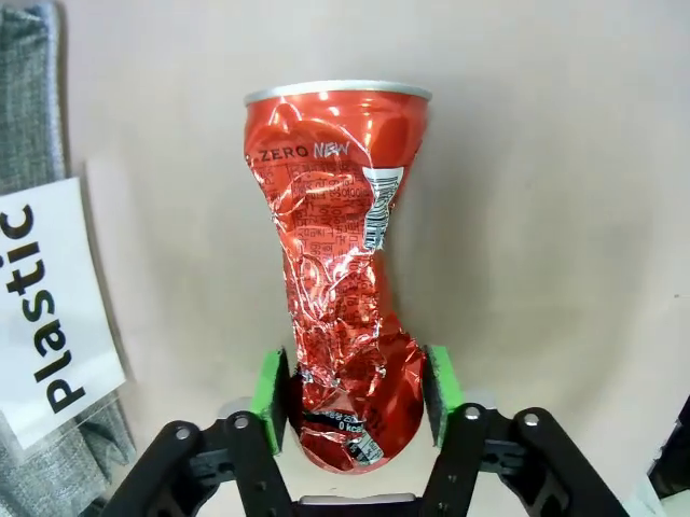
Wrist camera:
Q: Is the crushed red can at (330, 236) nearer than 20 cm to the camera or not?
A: Yep
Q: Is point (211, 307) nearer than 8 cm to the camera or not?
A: Nope
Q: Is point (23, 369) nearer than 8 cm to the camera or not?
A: Nope
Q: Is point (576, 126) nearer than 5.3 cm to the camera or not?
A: Nope
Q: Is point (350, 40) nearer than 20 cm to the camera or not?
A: Yep
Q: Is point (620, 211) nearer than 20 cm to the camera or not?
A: Yep
